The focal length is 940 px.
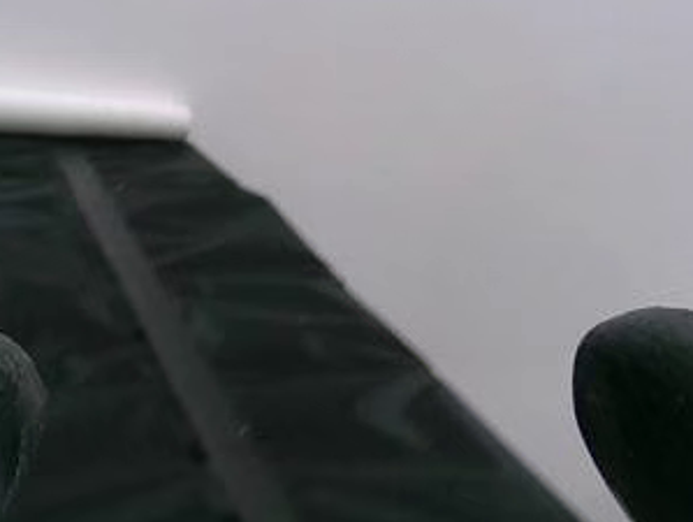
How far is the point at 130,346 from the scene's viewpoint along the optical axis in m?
0.359

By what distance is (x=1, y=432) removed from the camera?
0.087m

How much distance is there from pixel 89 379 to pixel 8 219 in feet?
0.543

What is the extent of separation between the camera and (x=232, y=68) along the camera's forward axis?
70.2 centimetres

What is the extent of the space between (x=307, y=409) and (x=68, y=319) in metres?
0.104

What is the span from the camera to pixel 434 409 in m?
0.372

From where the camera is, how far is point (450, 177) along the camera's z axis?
83.0 centimetres

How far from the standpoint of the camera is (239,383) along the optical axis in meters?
0.352

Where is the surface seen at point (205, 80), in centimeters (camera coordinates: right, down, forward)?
(-10.7, -13.5, 69.6)

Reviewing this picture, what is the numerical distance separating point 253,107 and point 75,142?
15.6 centimetres

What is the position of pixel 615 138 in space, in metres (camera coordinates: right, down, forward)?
(0.239, -0.111, 0.885)

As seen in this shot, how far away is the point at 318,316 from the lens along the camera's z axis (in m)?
0.433

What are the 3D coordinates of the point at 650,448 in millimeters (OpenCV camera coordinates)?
(28, 17, 91)

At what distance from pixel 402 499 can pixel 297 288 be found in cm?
17.3

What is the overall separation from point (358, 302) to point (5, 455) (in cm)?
37.4

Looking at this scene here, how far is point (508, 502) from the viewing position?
0.321 meters

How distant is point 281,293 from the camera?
1.474ft
